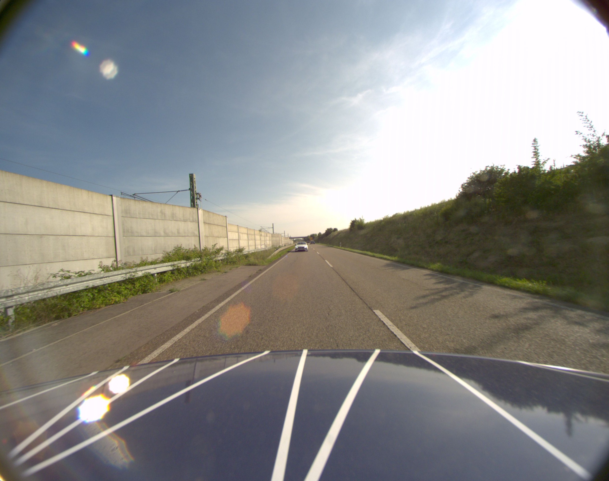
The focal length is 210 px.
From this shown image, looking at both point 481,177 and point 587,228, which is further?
point 481,177

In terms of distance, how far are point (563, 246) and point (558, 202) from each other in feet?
11.4

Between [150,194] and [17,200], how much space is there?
38.8ft

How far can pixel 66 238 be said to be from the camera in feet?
27.5

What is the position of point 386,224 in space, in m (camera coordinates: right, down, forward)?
(12.38, -2.84, 32.76)

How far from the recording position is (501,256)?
9.45 meters

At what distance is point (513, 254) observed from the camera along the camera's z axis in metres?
9.00

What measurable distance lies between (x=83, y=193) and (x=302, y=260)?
13.3 metres

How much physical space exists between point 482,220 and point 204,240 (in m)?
18.4

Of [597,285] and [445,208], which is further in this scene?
[445,208]

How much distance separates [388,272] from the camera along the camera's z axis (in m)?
9.21

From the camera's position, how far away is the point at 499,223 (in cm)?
1168

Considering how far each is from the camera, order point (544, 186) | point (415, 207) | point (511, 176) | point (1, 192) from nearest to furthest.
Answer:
point (1, 192) < point (544, 186) < point (511, 176) < point (415, 207)

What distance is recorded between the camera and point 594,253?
664cm

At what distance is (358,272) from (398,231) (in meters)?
17.9

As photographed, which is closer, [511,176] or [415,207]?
[511,176]

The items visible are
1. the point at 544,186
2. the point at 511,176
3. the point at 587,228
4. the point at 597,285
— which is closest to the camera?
the point at 597,285

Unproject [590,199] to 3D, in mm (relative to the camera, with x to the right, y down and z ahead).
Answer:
(11336, -1713, 8502)

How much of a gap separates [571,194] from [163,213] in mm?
20438

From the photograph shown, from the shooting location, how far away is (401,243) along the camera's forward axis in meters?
20.3

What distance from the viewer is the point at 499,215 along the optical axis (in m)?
11.9

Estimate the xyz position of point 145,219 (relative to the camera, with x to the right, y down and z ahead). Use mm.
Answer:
(-8902, -1282, 11870)

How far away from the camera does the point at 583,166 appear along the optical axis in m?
10.2
